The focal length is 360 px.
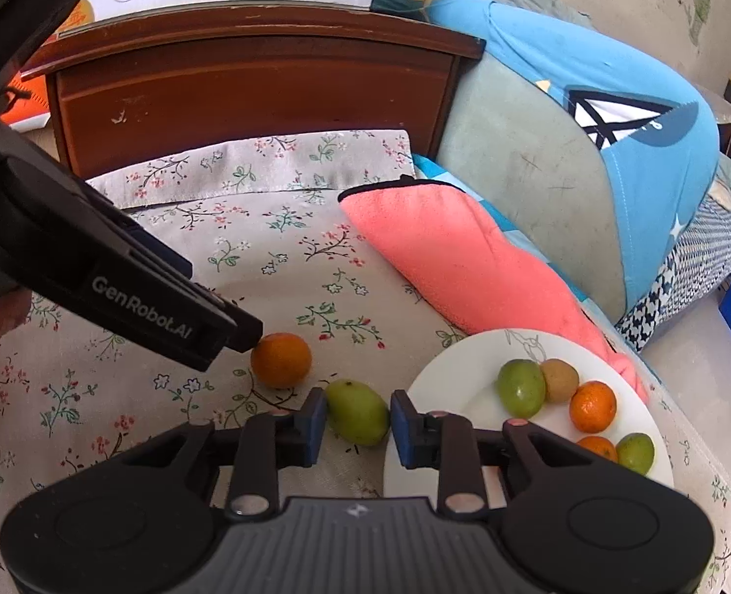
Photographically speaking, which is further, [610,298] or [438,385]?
[610,298]

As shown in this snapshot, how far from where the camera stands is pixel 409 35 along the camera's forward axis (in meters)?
0.313

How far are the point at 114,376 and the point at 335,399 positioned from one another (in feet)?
0.445

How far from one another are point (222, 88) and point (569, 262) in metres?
0.384

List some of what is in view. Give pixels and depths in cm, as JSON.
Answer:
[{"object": "lone orange", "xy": [280, 360], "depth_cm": 17.4}, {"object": "white plate", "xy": [459, 369], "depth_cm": 20.1}, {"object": "green mango", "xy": [356, 414], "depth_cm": 14.1}]

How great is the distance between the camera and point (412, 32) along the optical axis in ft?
1.018

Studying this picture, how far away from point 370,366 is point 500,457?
130 millimetres

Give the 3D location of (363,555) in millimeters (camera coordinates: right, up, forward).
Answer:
(0, -37, 43)

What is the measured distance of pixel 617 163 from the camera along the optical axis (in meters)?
0.254

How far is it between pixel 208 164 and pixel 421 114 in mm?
264

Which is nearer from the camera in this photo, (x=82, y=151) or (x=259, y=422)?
(x=259, y=422)

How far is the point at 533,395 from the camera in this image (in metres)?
0.179

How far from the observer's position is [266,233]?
0.278 meters

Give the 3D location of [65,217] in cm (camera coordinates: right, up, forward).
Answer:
(-6.7, 1.9, 6.0)

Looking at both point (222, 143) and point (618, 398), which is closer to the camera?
point (618, 398)

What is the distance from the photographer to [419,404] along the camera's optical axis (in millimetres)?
179

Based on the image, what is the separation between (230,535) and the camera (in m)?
0.045

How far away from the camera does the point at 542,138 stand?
0.325m
